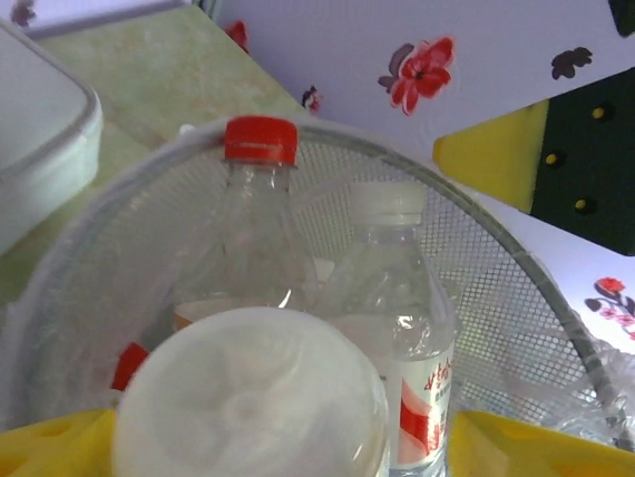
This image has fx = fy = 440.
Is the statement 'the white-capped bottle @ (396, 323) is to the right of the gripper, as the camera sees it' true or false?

true

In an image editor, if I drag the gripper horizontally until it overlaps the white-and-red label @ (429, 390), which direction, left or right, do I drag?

right

